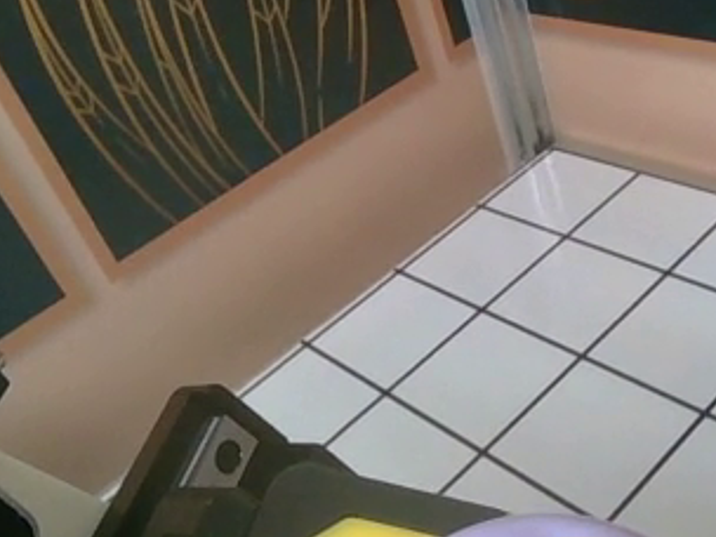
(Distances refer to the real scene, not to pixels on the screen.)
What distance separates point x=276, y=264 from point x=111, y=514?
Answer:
24.9 inches
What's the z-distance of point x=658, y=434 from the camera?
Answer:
21.8 inches
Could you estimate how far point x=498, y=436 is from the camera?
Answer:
23.6 inches
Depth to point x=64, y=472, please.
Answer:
28.8 inches
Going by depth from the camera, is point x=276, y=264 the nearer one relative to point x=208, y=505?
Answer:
No
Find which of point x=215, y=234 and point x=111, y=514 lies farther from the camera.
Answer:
Point x=215, y=234
